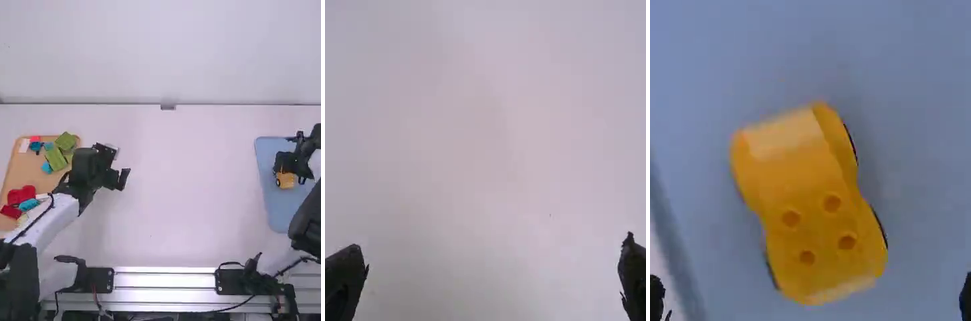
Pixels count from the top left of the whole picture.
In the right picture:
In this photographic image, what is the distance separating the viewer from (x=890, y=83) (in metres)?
0.169

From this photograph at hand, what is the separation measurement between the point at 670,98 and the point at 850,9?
103 mm

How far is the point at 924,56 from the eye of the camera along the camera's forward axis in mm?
168

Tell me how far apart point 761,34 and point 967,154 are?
0.420 ft

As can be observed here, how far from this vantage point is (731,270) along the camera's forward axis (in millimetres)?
174

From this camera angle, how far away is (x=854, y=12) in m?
0.165

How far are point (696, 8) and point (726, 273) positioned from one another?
14.0cm

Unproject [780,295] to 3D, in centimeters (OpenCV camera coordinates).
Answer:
(-1.7, 7.7, 17.5)

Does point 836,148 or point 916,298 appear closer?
point 836,148

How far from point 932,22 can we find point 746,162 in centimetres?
12.3

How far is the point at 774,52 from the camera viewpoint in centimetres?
16.5

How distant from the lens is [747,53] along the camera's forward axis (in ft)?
0.538

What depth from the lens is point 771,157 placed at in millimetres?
118

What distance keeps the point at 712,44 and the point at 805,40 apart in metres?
0.048

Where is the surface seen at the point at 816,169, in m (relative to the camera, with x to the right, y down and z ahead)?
(0.002, 0.004, 0.115)

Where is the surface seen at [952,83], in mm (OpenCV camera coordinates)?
(76, -41, 170)

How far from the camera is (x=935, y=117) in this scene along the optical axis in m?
0.171

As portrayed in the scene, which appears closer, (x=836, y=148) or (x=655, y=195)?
(x=836, y=148)

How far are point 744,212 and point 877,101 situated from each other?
0.305 feet

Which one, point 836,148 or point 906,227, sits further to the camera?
point 906,227

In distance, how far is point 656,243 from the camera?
17.2 cm
